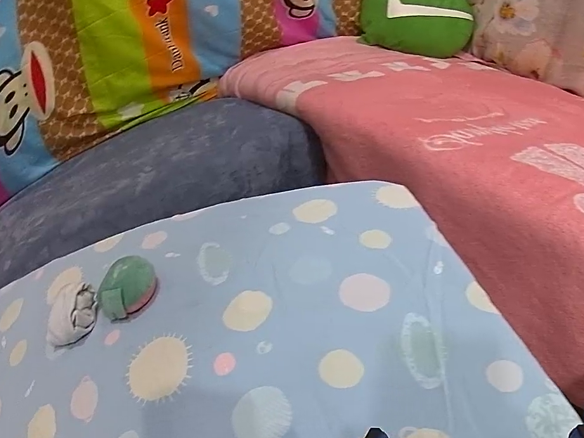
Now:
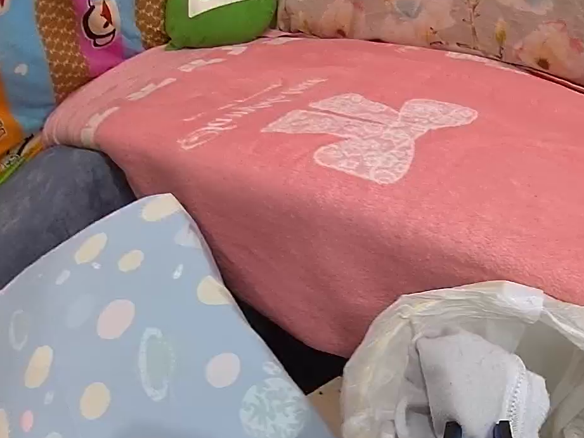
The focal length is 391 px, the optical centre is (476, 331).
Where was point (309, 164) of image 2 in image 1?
[571, 207]
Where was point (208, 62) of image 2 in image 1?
[413, 67]
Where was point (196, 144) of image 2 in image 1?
[442, 148]
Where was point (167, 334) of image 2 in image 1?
[435, 326]
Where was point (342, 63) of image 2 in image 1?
[553, 109]
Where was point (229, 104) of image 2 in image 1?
[461, 118]
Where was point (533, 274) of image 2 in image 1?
out of view
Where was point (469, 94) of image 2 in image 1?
out of view
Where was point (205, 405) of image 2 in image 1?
[487, 404]
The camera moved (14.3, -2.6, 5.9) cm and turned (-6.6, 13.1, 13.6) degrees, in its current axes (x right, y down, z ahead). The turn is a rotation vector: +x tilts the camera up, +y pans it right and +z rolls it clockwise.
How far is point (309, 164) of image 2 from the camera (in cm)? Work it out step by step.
In image 1: (571, 207)
Lens distortion: too large to triangulate
Depth ≈ 34.9 cm
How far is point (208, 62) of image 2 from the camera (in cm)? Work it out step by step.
In image 1: (413, 67)
Lens distortion: too large to triangulate
Depth ≈ 55.1 cm
